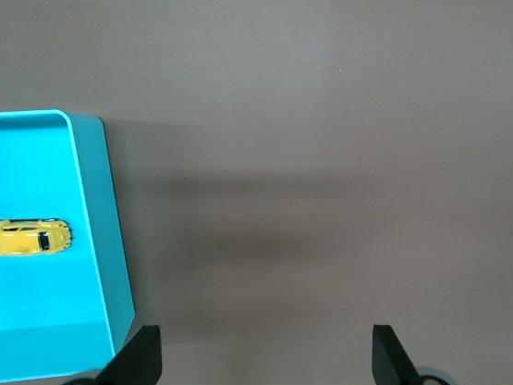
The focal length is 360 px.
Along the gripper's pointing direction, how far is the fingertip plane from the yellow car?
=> 28.5 cm
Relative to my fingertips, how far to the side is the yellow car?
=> 33.9 cm to the left
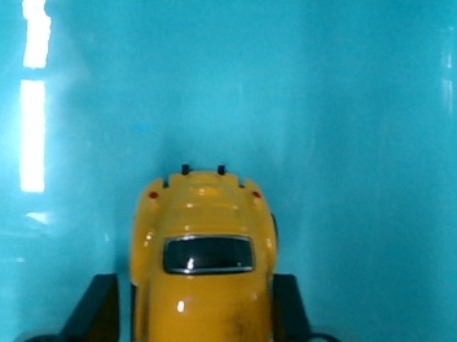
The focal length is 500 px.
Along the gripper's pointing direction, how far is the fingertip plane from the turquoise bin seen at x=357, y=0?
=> 2.6 cm
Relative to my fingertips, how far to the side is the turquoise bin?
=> 5.8 cm to the right
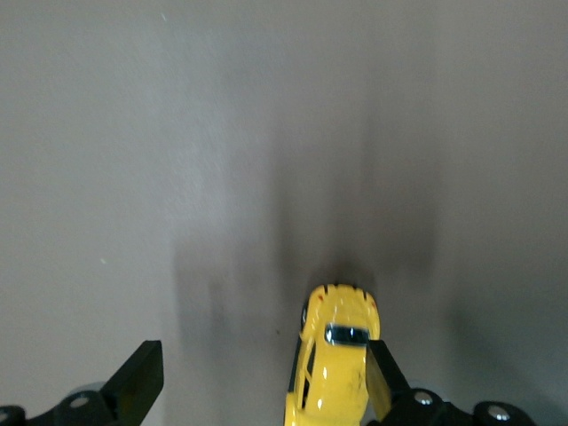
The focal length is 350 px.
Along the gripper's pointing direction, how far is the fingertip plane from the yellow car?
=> 1.2 cm
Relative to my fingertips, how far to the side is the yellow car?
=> 3.1 cm to the right
